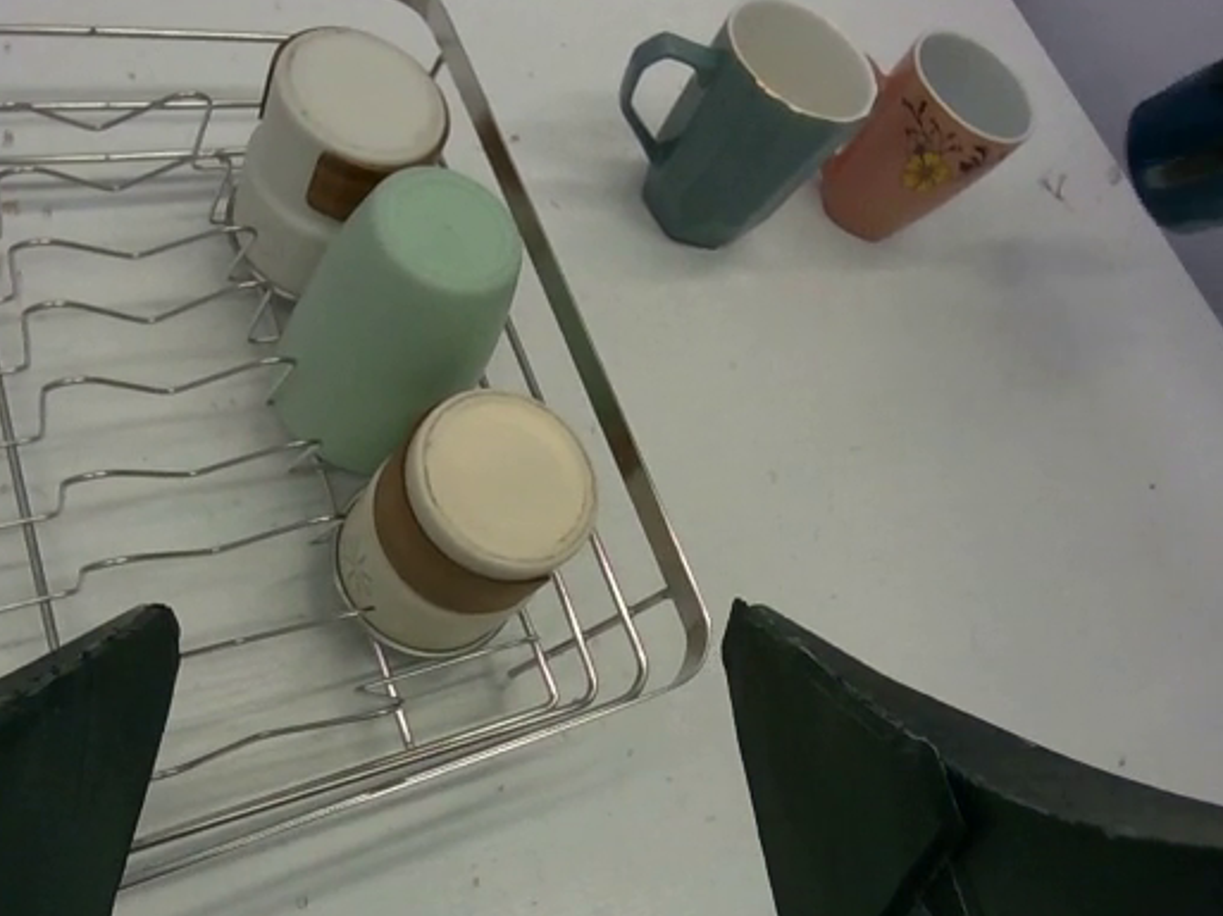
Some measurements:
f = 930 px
After a horizontal flip of the image, would the pale green tumbler sit on the right side of the paler blue-grey mug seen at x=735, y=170? -> Yes.
If someone at the camera is told to take the leftmost of the two, which do they pick, the pale green tumbler or the paler blue-grey mug? -> The pale green tumbler.
When painting this scene from back to front, would the paler blue-grey mug be painted before the pale green tumbler? -> Yes.
